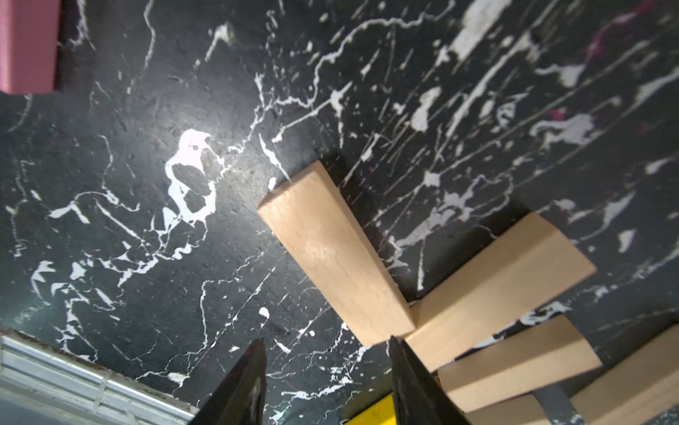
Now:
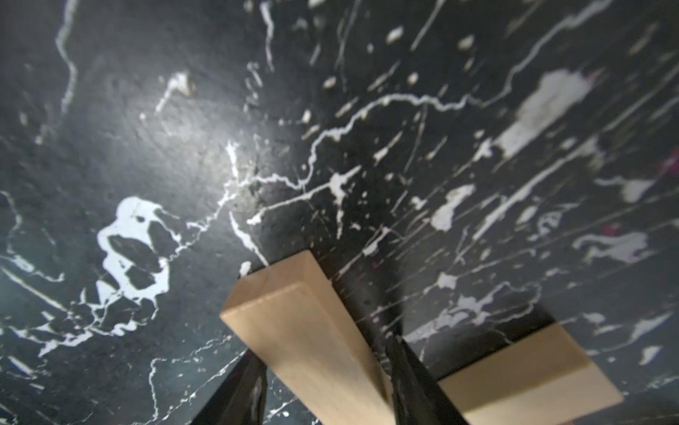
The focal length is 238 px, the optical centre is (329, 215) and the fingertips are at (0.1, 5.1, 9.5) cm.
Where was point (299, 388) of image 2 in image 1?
[321, 280]
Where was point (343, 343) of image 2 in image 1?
[350, 228]
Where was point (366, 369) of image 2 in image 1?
[374, 261]
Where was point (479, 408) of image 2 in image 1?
[471, 291]
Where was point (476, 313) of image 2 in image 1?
[461, 210]
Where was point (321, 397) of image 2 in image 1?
[339, 289]
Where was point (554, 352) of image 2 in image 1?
[529, 232]
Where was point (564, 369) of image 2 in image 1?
[536, 241]
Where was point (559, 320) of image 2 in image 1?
[534, 209]
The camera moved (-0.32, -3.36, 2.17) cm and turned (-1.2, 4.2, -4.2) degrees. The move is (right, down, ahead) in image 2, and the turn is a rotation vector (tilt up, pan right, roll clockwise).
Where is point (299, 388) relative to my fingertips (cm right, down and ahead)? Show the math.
Match in image 1: (321, 280)
Lens distortion: small
Without the rotation = (321, 280) rotated by (1.2, -4.2, 4.2) degrees = (299, 274)
Disparity in y = 274 − 388 = -114 px
Pixels from centre = 274 − 215 = 59 px
Depth = (focal length × move down − pixels from centre × move ahead) ÷ disparity = (238 × (-3.36) − 59 × 2.17) ÷ (-114) = (-799.68 − 128.03) ÷ (-114) = -927.71 ÷ (-114) = 8.1 cm
Right of the camera ≈ -1.0 cm
Down from the camera ≈ 5.5 cm
Offset = (right, down, depth) − fingertips = (-1.0, 5.5, 8.1) − (0.1, 5.1, 9.5) = (-1.1, 0.4, -1.4) cm
If I closed now, would that point be between the fingertips? yes
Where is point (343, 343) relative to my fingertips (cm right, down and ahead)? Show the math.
Match in image 1: (350, 228)
Lens distortion: small
Without the rotation = (350, 228) rotated by (1.2, -4.2, 4.2) degrees = (332, 224)
Disparity in y = 224 − 343 = -119 px
Pixels from centre = 224 − 215 = 9 px
Depth = (focal length × move down − pixels from centre × move ahead) ÷ disparity = (238 × (-3.36) − 9 × 2.17) ÷ (-119) = (-799.68 − 19.53) ÷ (-119) = -819.21 ÷ (-119) = 6.9 cm
Right of the camera ≈ 0.4 cm
Down from the camera ≈ 3.5 cm
Offset = (right, down, depth) − fingertips = (0.4, 3.5, 6.9) − (0.1, 5.1, 9.5) = (0.3, -1.6, -2.6) cm
If I closed now, would that point be between the fingertips? no
